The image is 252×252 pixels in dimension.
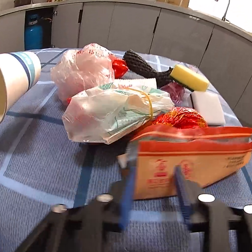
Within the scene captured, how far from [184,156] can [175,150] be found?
0.035ft

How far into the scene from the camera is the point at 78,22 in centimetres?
127.1

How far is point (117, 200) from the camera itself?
0.075 m

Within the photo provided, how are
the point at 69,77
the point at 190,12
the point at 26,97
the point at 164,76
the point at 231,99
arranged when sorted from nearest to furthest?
the point at 69,77 → the point at 26,97 → the point at 164,76 → the point at 190,12 → the point at 231,99

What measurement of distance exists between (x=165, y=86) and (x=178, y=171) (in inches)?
7.03

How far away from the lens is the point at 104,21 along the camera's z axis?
1.167 meters

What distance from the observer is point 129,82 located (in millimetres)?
260

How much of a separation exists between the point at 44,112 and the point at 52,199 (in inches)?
5.26

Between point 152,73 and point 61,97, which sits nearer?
point 61,97

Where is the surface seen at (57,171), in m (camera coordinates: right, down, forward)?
(-0.073, 0.045, 0.143)

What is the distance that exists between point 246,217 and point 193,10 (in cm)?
122.8

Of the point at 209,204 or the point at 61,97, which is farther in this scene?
the point at 61,97

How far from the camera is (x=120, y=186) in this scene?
0.087 meters

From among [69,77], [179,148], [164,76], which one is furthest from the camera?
[164,76]

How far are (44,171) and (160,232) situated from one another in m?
0.126

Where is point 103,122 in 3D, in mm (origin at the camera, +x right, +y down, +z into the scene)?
(-18, -3, 120)

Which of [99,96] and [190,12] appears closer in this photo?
[99,96]

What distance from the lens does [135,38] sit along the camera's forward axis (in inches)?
45.06

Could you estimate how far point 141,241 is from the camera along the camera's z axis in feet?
0.324

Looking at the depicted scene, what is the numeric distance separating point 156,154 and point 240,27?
1785 mm

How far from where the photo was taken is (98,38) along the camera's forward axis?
1.291m

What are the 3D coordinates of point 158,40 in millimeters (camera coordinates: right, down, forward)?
(233, -688, 1066)

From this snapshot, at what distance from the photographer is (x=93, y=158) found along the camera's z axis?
16.2 centimetres
